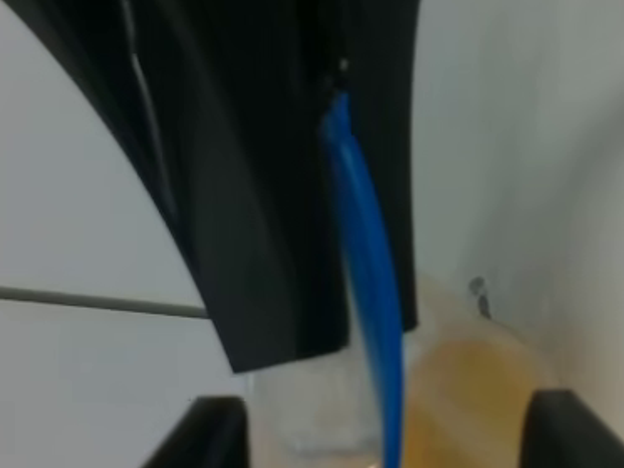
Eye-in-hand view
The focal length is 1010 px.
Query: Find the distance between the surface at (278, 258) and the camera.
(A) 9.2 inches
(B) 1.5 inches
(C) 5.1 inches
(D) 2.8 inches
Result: C
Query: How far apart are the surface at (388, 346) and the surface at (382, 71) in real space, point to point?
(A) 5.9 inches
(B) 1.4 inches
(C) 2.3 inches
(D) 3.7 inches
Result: B
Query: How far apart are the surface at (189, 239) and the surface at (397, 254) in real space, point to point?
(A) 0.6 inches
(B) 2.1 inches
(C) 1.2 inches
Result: C
